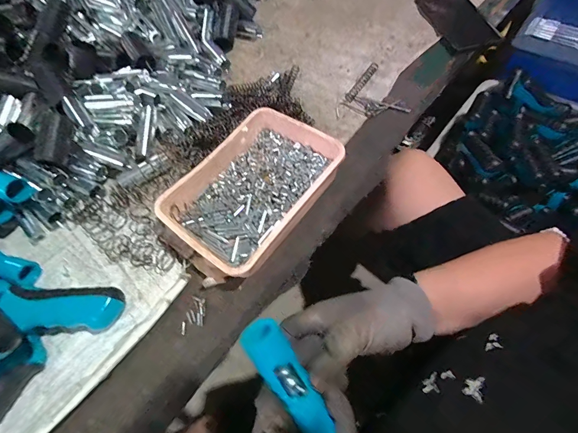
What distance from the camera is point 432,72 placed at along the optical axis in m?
0.495

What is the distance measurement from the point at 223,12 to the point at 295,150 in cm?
31.9

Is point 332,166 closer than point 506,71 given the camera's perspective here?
Yes

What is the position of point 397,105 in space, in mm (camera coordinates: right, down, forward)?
(151, -155, 459)

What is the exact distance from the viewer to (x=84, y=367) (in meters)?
0.325

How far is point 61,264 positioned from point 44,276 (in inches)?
0.81

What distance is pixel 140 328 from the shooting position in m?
0.334

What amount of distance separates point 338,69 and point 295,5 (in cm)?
21.6

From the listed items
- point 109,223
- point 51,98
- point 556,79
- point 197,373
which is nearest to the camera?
point 197,373

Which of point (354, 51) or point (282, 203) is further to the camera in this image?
point (354, 51)

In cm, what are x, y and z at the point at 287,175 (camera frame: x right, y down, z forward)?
(-0.2, -5.1, 41.2)

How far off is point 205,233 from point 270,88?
245 mm

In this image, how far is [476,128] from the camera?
2.187ft

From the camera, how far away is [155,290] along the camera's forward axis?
36.3cm

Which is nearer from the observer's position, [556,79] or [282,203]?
[282,203]

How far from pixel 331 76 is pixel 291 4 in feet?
0.764

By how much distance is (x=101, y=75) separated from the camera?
483 mm

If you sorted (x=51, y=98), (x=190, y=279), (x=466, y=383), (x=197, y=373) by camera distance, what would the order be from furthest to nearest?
1. (x=51, y=98)
2. (x=190, y=279)
3. (x=197, y=373)
4. (x=466, y=383)

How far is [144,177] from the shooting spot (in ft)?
1.421

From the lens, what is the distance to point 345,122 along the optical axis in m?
0.459

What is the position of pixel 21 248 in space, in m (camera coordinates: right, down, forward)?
(-0.338, 0.040, 0.415)

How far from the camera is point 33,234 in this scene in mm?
412

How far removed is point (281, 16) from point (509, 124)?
0.513m
